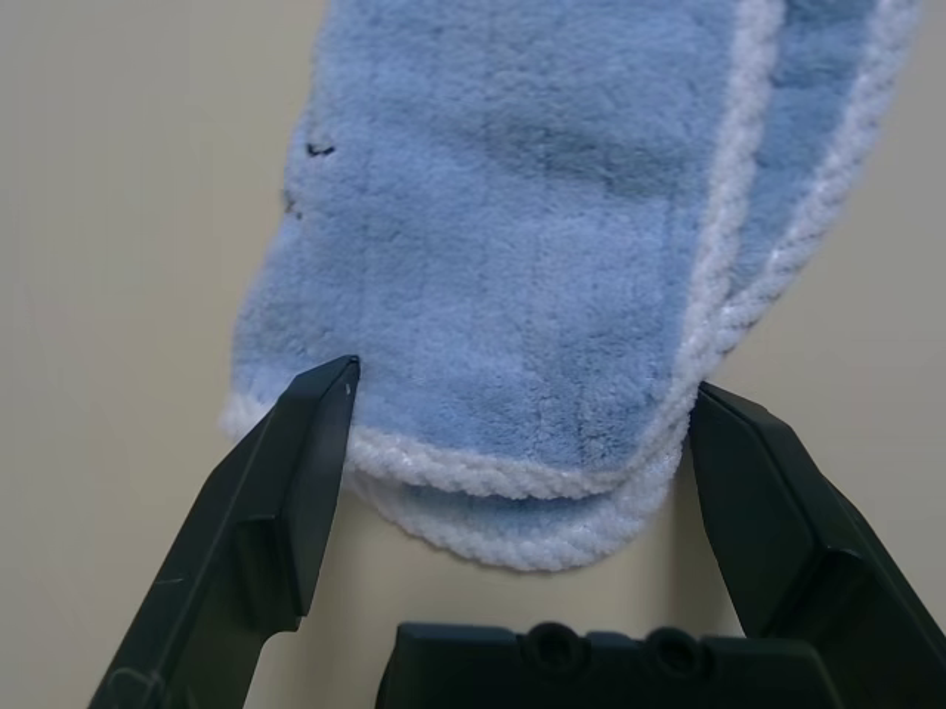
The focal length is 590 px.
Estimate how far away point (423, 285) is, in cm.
12.6
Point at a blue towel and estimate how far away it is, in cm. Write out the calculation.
Location: (553, 200)
Endpoints: (287, 162), (769, 302)
Span in the image = sqrt((769 - 287)^2 + (302 - 162)^2) = 502 px
Real span: about 11.5 cm
Depth = focal length * real span / span in the image = 590 * 11.5 / 502 = 13.5 cm
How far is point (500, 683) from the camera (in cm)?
5.7
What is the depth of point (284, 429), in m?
0.091
